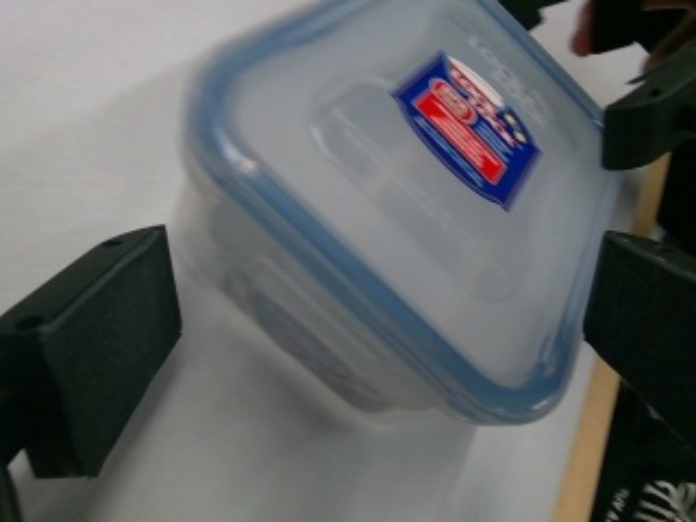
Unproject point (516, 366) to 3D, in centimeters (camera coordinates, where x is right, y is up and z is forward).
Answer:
(3.2, -2.0, 8.8)

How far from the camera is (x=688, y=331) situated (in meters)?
0.071

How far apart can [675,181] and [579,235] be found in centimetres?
28.1

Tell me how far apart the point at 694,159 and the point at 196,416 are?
35.5cm

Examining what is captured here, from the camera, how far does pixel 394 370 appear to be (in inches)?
3.37

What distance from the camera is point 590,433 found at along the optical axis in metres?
0.165

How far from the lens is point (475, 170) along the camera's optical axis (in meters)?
0.105

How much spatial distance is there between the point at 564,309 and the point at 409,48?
2.74 inches

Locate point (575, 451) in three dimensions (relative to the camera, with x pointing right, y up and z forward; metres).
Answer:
(0.077, -0.064, 0.158)

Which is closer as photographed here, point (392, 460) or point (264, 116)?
point (264, 116)

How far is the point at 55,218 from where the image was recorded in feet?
0.359

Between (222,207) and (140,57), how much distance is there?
86mm

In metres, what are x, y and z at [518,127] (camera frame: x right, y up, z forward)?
(0.044, 0.035, 0.121)

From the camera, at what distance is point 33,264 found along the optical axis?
0.103 m

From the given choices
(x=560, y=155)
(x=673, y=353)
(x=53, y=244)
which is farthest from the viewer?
(x=560, y=155)

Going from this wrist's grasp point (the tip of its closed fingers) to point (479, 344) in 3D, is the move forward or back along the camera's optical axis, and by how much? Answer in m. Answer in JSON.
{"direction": "back", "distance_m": 0.026}

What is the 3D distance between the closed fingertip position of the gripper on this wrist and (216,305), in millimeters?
45

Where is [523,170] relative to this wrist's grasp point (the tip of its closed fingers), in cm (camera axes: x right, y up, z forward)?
(3.2, 2.4, 0.3)

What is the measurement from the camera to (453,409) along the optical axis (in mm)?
84

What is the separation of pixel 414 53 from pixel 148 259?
77mm

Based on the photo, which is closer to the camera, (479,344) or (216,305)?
(479,344)

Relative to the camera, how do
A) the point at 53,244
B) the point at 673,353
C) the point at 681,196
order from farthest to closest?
the point at 681,196 > the point at 53,244 > the point at 673,353

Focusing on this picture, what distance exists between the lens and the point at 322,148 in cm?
8.6

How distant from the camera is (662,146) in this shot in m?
0.128

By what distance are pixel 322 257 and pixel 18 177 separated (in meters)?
0.081

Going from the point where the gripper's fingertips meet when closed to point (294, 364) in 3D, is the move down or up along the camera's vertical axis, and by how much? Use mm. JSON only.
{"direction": "down", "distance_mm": 25}

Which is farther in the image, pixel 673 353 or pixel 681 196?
pixel 681 196
